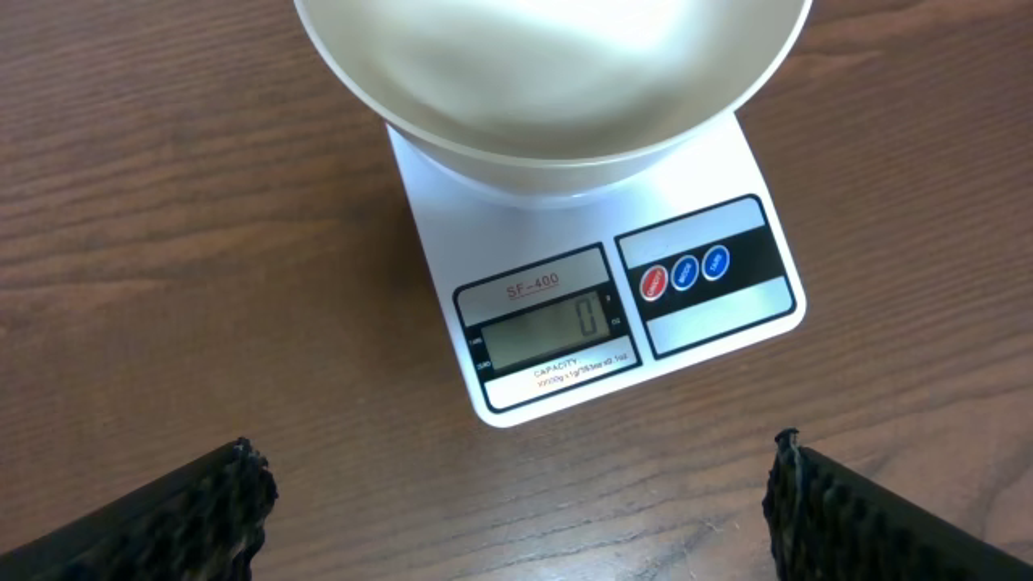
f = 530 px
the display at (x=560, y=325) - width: 1.9 cm
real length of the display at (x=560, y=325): 5.0 cm
